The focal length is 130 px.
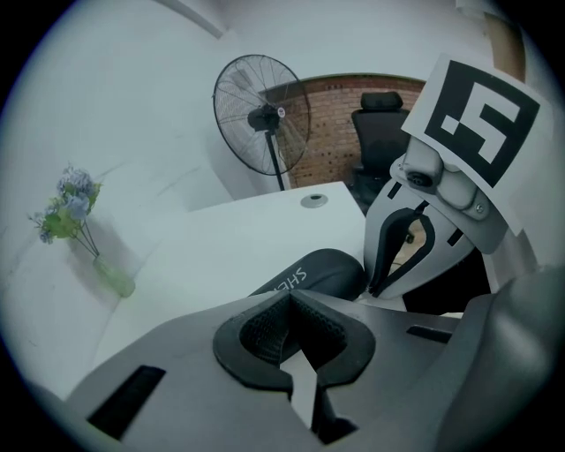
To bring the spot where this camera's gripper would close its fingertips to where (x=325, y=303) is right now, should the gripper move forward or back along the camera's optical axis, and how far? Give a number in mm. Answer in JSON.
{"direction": "back", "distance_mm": 32}

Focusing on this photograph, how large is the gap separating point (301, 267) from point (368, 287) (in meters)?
0.076

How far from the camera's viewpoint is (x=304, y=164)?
5.265 ft

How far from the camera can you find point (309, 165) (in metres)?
1.606

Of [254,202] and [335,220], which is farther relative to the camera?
[254,202]

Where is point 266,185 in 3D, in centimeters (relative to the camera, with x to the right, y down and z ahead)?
(-21.4, -42.2, 140.1)

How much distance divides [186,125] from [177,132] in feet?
0.286

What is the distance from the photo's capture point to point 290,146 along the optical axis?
1.005 m

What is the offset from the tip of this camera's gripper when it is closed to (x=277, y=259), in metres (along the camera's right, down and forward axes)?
(-0.022, 0.005, 0.104)

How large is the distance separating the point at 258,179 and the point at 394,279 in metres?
1.290

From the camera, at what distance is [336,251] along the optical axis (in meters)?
0.139

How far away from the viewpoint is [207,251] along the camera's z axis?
0.892 feet

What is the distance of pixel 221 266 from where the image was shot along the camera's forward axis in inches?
9.05

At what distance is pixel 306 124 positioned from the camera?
0.972m

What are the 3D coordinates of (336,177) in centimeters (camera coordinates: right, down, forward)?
(67.1, -63.3, 164.5)

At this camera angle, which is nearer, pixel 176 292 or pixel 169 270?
pixel 176 292

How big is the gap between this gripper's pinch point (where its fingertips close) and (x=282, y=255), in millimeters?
110

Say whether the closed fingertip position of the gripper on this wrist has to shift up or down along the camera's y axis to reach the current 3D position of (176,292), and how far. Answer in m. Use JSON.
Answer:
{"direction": "down", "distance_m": 0.077}

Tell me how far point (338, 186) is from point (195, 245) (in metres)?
0.408

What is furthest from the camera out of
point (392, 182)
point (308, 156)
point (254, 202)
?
point (308, 156)

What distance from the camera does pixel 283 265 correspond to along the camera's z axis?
0.204m

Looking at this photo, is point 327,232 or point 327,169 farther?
point 327,169

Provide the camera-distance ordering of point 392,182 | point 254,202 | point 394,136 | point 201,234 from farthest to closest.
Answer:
point 394,136
point 254,202
point 201,234
point 392,182

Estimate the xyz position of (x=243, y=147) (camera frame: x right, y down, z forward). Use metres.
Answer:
(-0.238, -0.430, 0.665)

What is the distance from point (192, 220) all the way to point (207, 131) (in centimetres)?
57.2

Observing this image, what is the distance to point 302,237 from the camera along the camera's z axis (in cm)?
23.9

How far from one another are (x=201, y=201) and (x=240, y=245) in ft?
1.535
